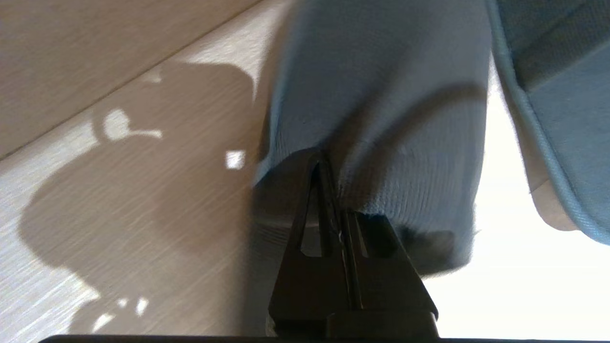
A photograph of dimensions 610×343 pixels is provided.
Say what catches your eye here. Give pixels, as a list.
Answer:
- slippers (382, 118)

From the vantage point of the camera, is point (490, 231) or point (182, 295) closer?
point (182, 295)

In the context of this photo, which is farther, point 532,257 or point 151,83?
point 532,257

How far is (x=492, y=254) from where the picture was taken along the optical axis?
0.682ft

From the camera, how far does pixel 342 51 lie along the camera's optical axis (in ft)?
0.55

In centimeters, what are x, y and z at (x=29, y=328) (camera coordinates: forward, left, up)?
(15.7, 14.1, -8.0)

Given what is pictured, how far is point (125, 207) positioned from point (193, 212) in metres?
0.04

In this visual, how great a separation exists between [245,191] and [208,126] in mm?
41

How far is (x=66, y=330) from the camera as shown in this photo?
0.16 meters

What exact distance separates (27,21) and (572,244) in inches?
14.10

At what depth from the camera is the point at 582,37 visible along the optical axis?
17.8 cm

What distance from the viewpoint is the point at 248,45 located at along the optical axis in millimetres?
172

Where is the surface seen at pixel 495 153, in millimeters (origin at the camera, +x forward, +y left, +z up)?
(204, -127, 12)

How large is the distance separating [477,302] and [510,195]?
7.7 centimetres

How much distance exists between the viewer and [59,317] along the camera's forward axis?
160mm

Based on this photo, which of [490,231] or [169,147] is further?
[490,231]

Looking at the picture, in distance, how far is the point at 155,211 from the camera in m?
0.17

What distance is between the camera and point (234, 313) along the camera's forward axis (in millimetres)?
177
